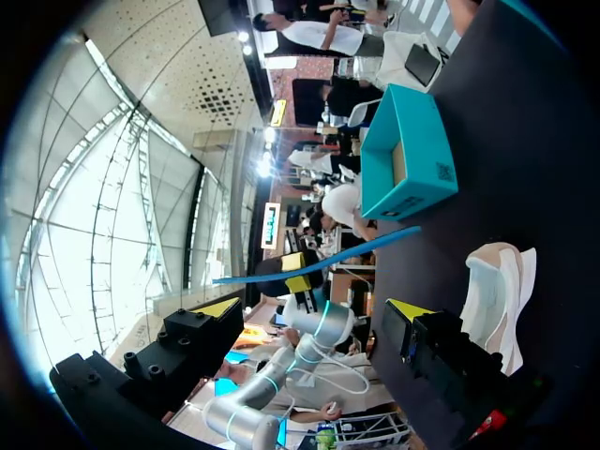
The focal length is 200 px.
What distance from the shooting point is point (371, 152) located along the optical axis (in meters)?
0.729

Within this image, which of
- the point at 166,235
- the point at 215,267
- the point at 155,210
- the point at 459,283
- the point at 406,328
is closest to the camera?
the point at 406,328

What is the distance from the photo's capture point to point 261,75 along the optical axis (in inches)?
181.01

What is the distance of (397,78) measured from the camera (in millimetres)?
1083

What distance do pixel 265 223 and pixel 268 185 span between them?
145.6cm

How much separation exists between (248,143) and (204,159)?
5.183 feet

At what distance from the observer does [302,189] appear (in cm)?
736.8

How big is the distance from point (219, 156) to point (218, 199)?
141.9 cm

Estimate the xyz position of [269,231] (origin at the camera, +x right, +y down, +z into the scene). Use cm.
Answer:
(-167.4, 1.5, 735.4)

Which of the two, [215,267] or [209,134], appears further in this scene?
[215,267]

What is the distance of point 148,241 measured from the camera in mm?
3542

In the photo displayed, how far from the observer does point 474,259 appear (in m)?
0.180

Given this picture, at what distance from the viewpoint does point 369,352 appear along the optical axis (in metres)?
0.782

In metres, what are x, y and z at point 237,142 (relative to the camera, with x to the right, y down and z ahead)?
(-2.455, -2.830, 5.591)

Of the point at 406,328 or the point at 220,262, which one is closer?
the point at 406,328

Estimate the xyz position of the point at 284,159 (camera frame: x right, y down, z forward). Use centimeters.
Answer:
(-104.0, -252.1, 666.5)

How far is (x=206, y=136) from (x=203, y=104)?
1071 mm

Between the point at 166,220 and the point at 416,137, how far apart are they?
18.327 feet

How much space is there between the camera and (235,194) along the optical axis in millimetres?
6078

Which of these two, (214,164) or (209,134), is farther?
(214,164)

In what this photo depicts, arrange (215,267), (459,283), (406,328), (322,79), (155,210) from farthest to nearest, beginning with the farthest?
1. (215,267)
2. (322,79)
3. (155,210)
4. (459,283)
5. (406,328)

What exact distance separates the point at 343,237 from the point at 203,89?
5486 mm

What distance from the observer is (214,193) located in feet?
19.042
